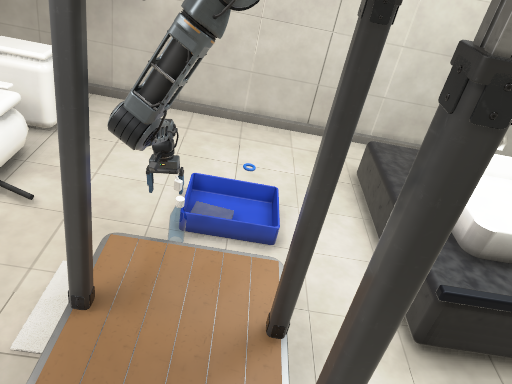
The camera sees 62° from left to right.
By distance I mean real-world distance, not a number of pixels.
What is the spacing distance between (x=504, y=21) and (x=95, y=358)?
99.9 cm

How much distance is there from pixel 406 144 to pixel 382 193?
95.0cm

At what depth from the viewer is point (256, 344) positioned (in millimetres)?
1090

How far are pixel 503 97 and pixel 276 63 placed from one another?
2.21 metres

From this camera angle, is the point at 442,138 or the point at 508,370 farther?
the point at 508,370

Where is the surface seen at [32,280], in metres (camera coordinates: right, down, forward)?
(-0.683, 0.271, 1.303)

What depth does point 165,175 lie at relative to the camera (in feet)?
6.34

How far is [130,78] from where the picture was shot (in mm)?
2507

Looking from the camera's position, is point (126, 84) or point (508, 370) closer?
point (508, 370)

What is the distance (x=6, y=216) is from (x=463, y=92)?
158.7 centimetres

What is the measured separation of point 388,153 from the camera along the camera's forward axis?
2054mm

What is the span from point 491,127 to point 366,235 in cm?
153.3

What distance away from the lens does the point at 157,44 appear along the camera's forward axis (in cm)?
239.7

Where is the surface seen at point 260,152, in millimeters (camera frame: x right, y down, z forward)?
(24, -213, 2297)

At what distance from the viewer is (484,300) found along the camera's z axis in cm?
122.6

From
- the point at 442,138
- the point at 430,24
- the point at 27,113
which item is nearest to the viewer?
the point at 442,138

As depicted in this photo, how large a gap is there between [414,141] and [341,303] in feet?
5.13

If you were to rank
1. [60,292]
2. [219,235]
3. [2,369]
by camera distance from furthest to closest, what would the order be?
[219,235] > [60,292] > [2,369]

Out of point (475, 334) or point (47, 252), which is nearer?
point (475, 334)

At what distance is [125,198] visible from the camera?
173.4 cm

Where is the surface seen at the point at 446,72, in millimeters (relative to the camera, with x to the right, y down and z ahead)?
(1090, -684, 2439)

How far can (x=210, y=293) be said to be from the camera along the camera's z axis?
1.21 meters

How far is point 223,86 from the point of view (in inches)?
99.12
